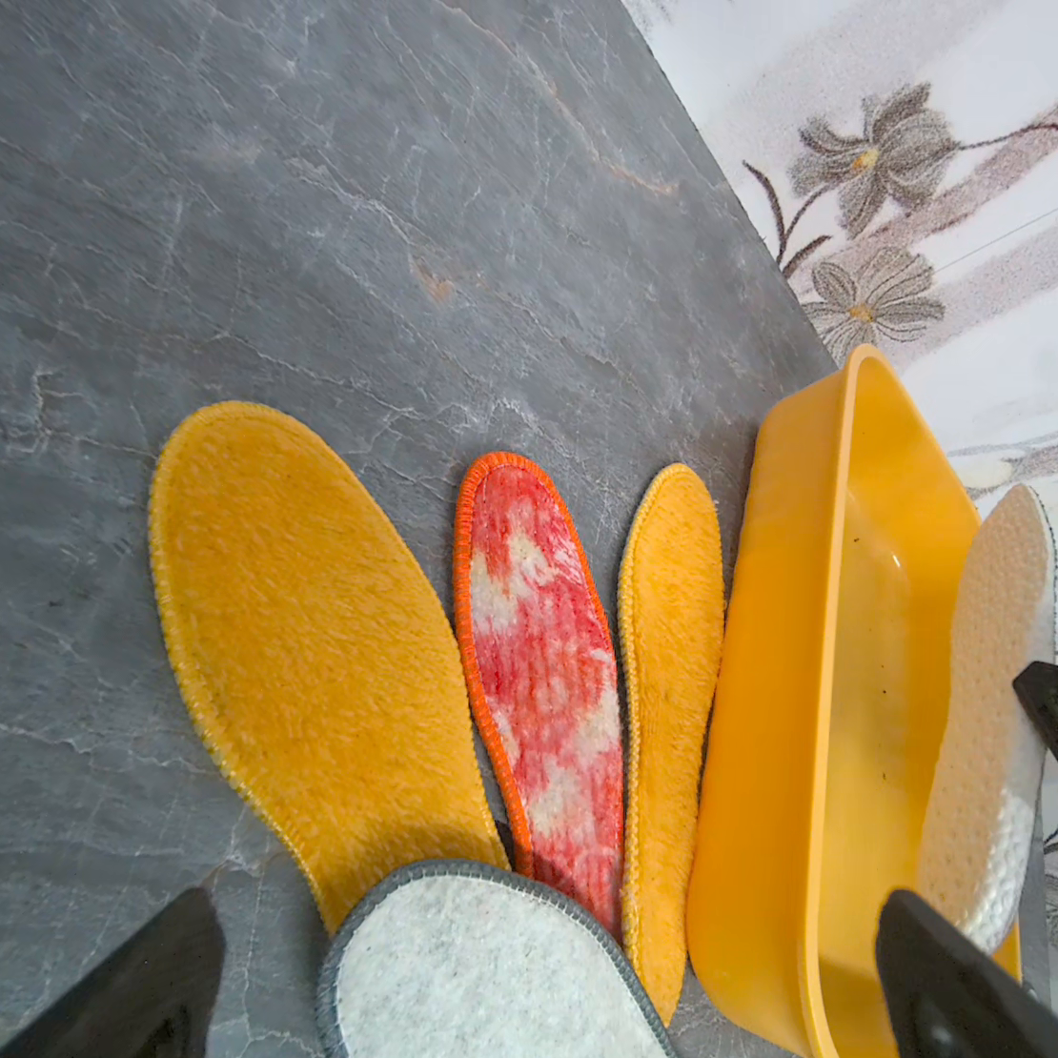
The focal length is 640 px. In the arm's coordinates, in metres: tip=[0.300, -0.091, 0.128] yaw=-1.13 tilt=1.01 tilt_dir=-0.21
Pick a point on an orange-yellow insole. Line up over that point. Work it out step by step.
Orange-yellow insole: pixel (298, 643)
Spot straight below the gripper: (265, 847)
Gap right in the image ≈ 0.000 m
Gap up in the image ≈ 0.052 m
Image right, in the arm's axes = (cos(yaw), sin(yaw)) = (cos(-1.13), sin(-1.13)) = (0.427, -0.904)
Image up, in the arm's axes = (-sin(yaw), cos(yaw)) = (0.904, 0.427)
Move = gap right · image right + gap up · image up = 0.000 · (0.427, -0.904) + 0.052 · (0.904, 0.427) = (0.047, 0.022) m
Goal = tip + move = (0.300, -0.091) + (0.047, 0.022) = (0.347, -0.069) m
Distance to move = √(0.047² + 0.022²) = 0.052 m
Lined up before the move (within 0.02 m)? 0.052 ≥ 0.02, so no
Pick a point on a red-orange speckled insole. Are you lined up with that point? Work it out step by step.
Red-orange speckled insole: pixel (541, 673)
Spot straight below the gripper: (265, 847)
Gap right in the image ≈ 0.093 m
Gap up in the image ≈ 0.050 m
Image right, in the arm's axes = (cos(yaw), sin(yaw)) = (cos(-1.13), sin(-1.13)) = (0.427, -0.904)
Image up, in the arm's axes = (-sin(yaw), cos(yaw)) = (0.904, 0.427)
Move = gap right · image right + gap up · image up = 0.093 · (0.427, -0.904) + 0.050 · (0.904, 0.427) = (0.085, -0.063) m
Goal = tip + move = (0.300, -0.091) + (0.085, -0.063) = (0.385, -0.154) m
Distance to move = √(0.085² + (-0.063)²) = 0.106 m
Lined up (within 0.02 m)? 0.106 ≥ 0.02, so no
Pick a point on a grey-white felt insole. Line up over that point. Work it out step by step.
Grey-white felt insole: pixel (498, 1011)
Spot straight below the gripper: (265, 847)
Gap right in the image ≈ 0.065 m
Gap up in the image ≈ -0.047 m
Image right, in the arm's axes = (cos(yaw), sin(yaw)) = (cos(-1.13), sin(-1.13)) = (0.427, -0.904)
Image up, in the arm's axes = (-sin(yaw), cos(yaw)) = (0.904, 0.427)
Move = gap right · image right + gap up · image up = 0.065 · (0.427, -0.904) + (-0.047) · (0.904, 0.427) = (-0.015, -0.079) m
Goal = tip + move = (0.300, -0.091) + (-0.015, -0.079) = (0.285, -0.170) m
Distance to move = √((-0.015)² + (-0.079)²) = 0.080 m
Lined up before the move (within 0.02 m)? 0.080 ≥ 0.02, so no
